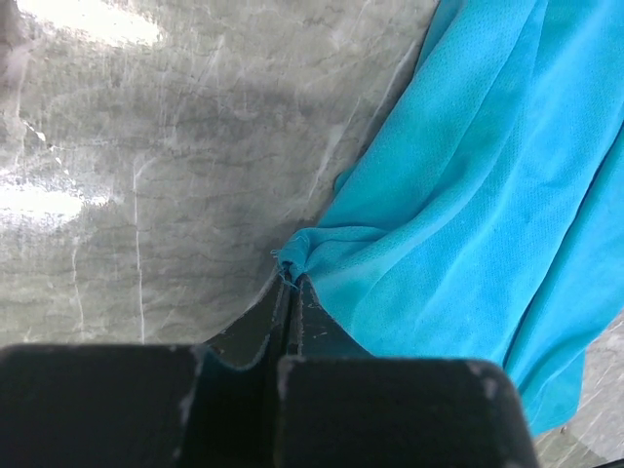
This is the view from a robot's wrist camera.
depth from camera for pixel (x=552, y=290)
9.8 in

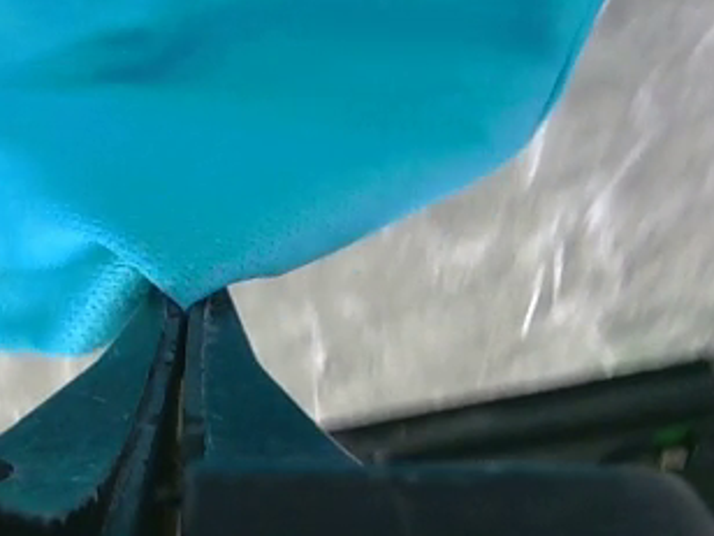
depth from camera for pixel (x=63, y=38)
8.4 in

